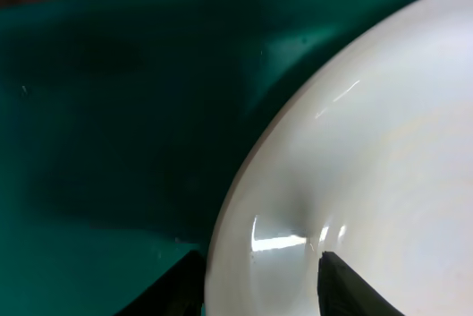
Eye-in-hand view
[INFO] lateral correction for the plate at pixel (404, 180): right
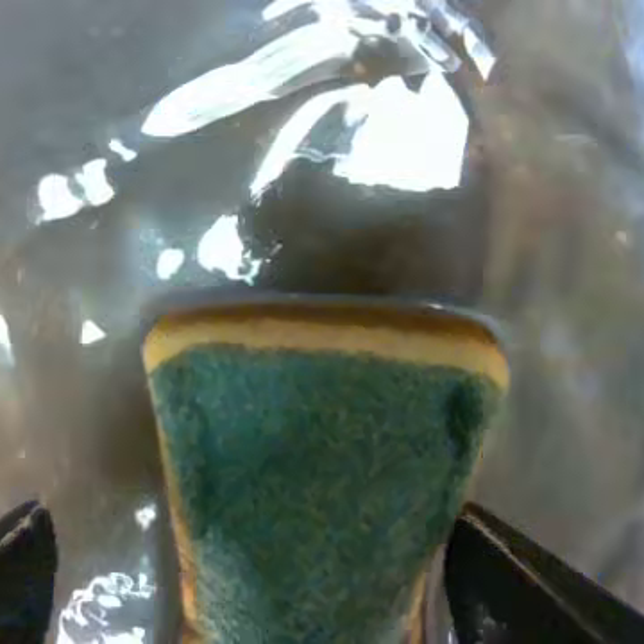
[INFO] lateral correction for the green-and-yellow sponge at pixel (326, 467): right
